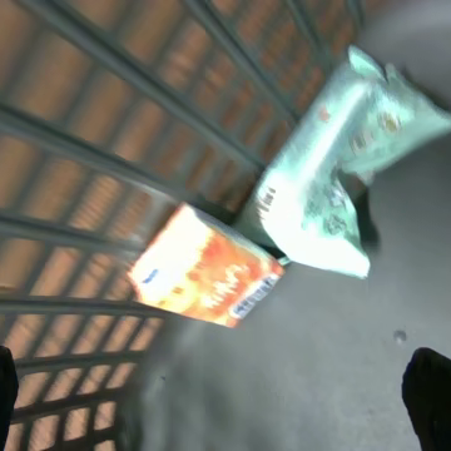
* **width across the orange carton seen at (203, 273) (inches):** 2.1
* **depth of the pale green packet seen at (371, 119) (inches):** 7.9
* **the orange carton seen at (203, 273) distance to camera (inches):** 8.0
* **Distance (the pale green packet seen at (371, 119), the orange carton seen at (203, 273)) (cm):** 11.3
